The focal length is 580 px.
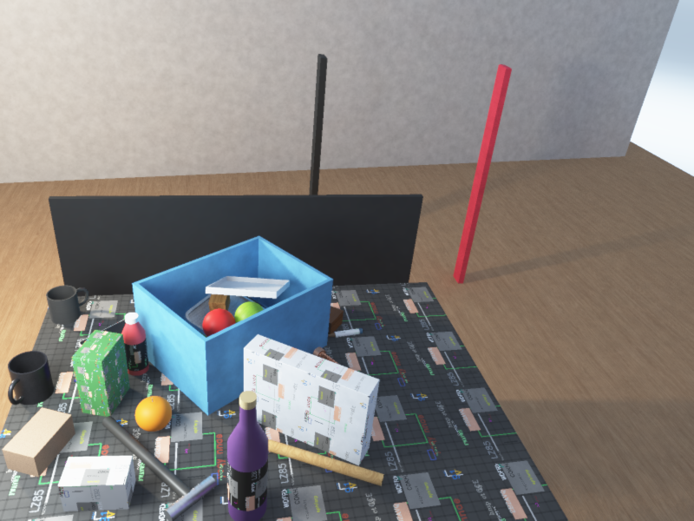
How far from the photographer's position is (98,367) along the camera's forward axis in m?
1.271

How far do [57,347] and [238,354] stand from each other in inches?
20.89

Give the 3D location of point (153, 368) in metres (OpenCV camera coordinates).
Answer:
(-0.495, 0.277, 1.497)

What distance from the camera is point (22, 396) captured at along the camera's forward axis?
1339 millimetres

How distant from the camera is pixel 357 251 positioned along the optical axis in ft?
6.822

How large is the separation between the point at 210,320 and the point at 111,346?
0.731 feet

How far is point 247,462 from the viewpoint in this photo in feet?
3.461

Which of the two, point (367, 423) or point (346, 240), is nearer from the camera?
point (367, 423)

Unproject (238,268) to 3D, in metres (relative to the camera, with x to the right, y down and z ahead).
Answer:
(-0.310, 0.024, 1.676)

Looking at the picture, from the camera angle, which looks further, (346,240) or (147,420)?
(346,240)

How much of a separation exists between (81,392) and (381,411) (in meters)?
0.699

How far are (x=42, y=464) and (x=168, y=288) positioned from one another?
495mm

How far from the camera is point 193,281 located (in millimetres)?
1565

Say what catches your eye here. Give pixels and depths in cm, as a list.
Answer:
- tray (248,285): 157.3 cm
- hammer (162,471): 120.1 cm
- box (39,442): 119.5 cm
- marker (346,333): 167.6 cm

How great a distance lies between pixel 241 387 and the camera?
1430 millimetres

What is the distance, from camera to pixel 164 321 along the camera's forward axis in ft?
4.515

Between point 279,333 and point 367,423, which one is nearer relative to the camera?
point 367,423

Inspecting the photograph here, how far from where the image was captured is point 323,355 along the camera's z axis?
156.7cm
